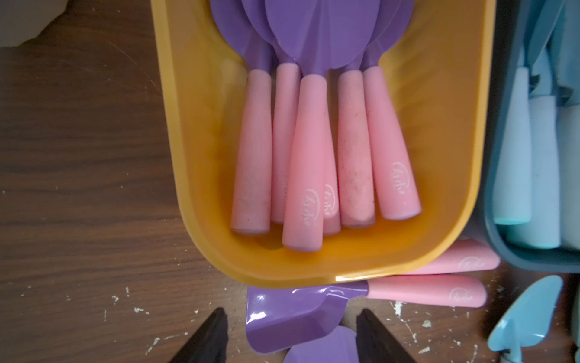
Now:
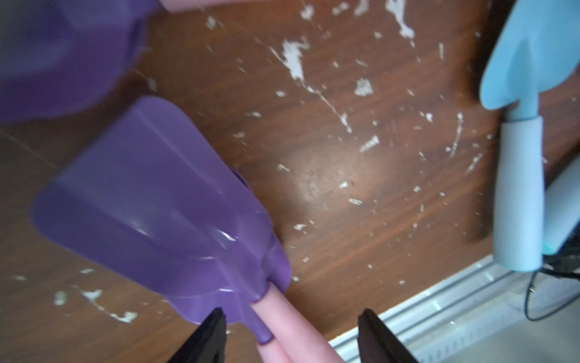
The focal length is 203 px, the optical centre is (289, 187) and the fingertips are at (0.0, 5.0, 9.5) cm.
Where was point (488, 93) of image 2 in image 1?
[493, 341]
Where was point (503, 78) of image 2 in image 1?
[501, 335]
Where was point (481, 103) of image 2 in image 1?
[488, 345]
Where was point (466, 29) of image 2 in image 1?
[481, 307]
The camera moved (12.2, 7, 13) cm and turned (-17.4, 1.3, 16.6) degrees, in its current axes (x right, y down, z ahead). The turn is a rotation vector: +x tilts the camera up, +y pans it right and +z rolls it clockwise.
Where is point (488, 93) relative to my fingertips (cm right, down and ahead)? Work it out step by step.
Same point in image 1: (493, 341)
Lens distortion: small, but non-square pixels can throw off triangulation
Depth ≈ 12.1 cm
Right of the camera ≈ 11.9 cm
Down from the camera ≈ -5.3 cm
From the fingertips = (right, down, depth) − fingertips = (11.9, -5.3, 12.1) − (0.0, 5.0, 9.5) = (11.9, -10.3, 2.6) cm
Between the fingers? no
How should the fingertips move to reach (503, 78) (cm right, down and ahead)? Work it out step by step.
Same point in image 1: (501, 335)
Lens distortion: small, but non-square pixels can throw off triangulation
Depth ≈ 11.7 cm
Right of the camera ≈ 12.4 cm
Down from the camera ≈ -5.9 cm
From the fingertips = (right, down, depth) − fingertips = (12.4, -5.9, 11.7) − (0.0, 5.0, 9.5) = (12.4, -10.9, 2.2) cm
Between the fingers? no
